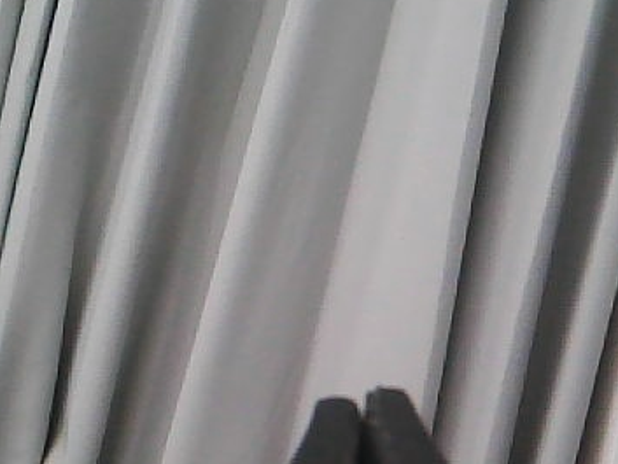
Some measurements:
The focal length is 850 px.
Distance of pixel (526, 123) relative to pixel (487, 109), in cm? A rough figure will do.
4
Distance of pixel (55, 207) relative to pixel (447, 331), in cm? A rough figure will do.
38
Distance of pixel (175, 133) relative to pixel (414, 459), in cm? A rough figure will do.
73
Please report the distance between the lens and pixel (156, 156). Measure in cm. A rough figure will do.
79
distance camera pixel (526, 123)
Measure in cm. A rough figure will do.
80
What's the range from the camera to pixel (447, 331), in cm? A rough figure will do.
78
